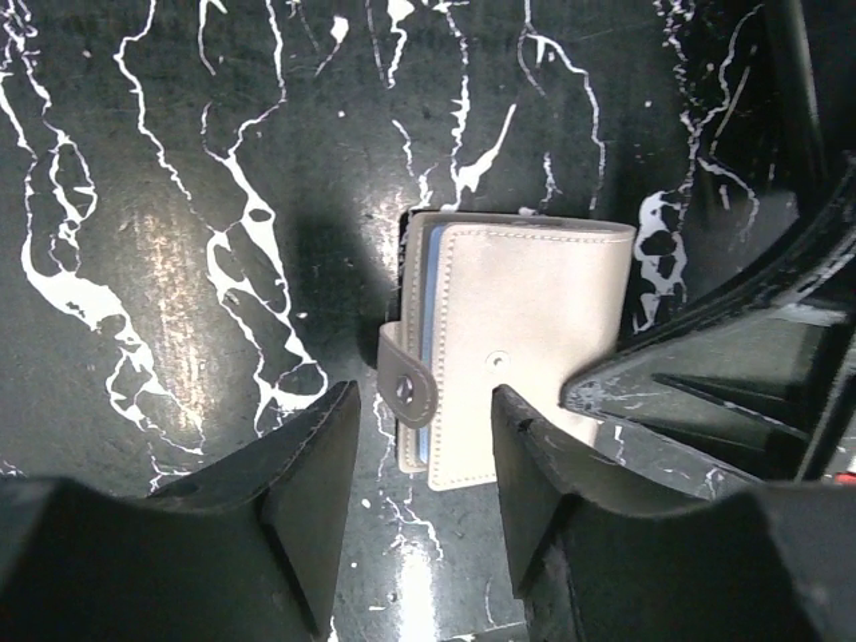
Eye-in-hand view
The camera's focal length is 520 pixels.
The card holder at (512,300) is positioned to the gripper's right.
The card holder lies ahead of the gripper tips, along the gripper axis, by 0.043 metres.
